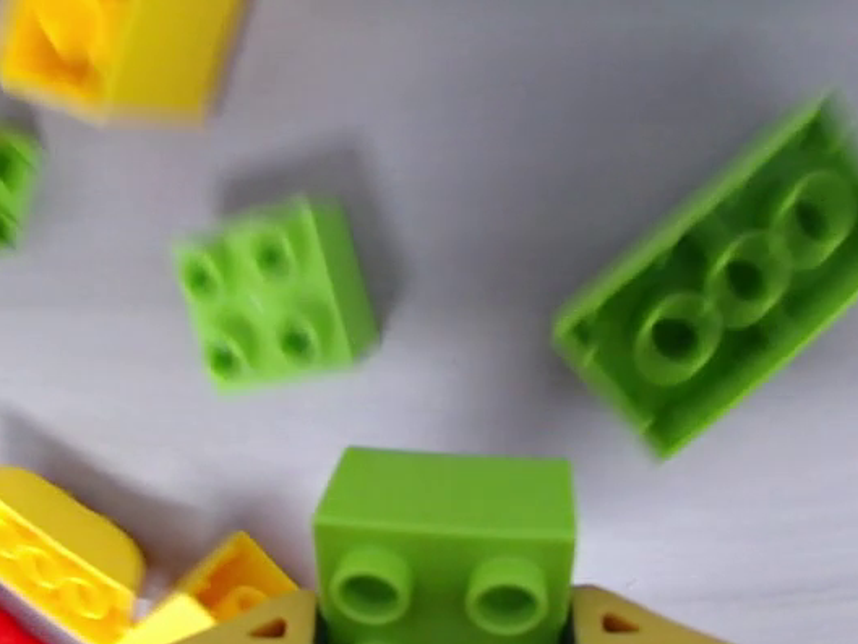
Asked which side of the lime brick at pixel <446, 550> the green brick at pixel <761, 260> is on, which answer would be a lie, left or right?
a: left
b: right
a: left

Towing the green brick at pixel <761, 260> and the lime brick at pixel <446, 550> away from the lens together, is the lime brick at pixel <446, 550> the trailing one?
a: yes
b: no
a: yes

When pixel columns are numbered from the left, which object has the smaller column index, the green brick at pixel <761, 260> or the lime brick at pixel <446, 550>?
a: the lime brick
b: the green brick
a: the lime brick

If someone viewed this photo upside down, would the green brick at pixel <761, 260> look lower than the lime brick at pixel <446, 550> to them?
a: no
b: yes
b: yes

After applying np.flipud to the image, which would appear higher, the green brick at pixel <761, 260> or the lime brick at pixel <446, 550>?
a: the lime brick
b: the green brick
a: the lime brick

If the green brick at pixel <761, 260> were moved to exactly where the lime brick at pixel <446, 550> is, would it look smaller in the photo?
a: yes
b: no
b: no

